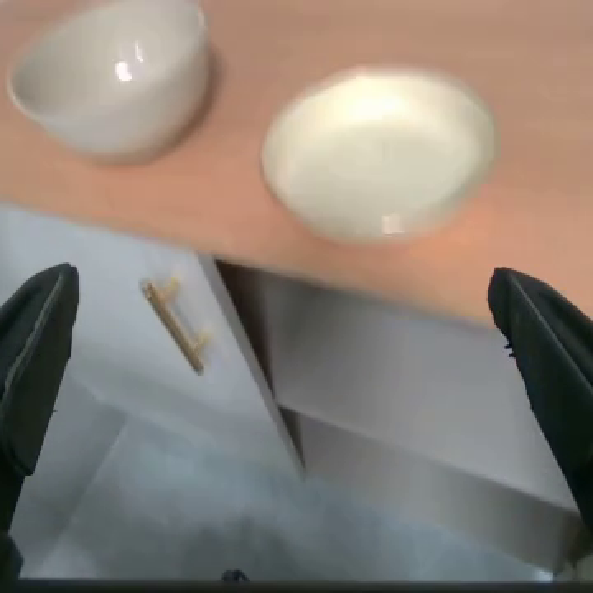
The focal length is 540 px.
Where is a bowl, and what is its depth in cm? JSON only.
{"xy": [111, 74], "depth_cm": 43.8}
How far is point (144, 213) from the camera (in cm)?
35.2
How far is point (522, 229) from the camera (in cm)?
27.9
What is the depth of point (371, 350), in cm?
64.7
